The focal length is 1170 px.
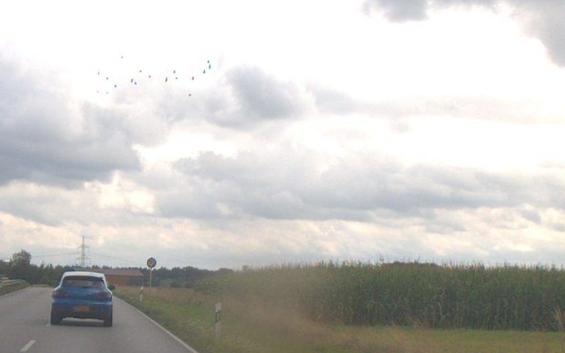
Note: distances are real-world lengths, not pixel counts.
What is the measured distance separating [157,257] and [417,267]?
29.3 meters

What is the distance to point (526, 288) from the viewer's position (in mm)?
45316

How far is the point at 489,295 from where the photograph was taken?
1796 inches

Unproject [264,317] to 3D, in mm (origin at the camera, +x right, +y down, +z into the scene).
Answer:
(-610, 4578, 40204)

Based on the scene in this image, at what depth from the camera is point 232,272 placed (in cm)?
6595

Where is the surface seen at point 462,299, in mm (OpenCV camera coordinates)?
(6765, 4481, 45420)

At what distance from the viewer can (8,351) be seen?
2268 cm

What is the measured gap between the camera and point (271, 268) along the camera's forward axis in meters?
57.3

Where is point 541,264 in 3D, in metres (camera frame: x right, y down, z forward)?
(10.43, 3.43, 49.10)

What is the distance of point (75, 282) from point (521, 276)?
21.4m

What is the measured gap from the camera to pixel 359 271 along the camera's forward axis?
152 ft

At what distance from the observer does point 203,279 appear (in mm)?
72606

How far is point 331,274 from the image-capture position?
46166 mm

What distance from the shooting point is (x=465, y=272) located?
48002 millimetres
